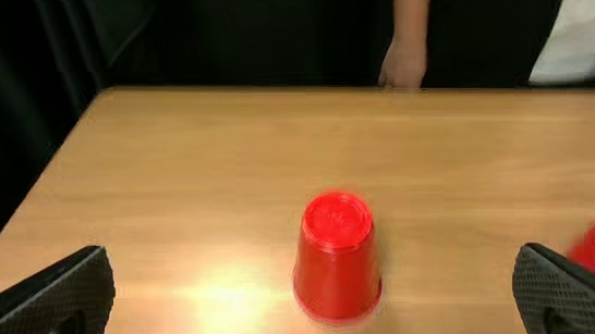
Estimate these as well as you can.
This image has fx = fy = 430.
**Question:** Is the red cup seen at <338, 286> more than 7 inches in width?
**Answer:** Nope.

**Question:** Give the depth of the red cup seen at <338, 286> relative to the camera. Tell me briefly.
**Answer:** That's 14.9 inches.

